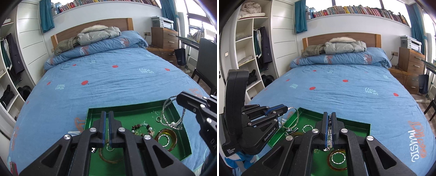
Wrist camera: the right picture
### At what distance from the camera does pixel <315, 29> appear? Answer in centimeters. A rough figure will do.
136 centimeters.

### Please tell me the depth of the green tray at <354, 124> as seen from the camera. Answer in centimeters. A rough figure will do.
27 centimeters.

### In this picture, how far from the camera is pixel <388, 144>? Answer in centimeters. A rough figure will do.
19 centimeters.

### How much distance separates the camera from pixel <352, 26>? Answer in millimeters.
1159 millimeters.

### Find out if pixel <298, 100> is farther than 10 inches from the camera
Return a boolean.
True

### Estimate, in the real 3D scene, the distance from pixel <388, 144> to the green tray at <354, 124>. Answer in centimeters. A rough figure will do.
15 centimeters.

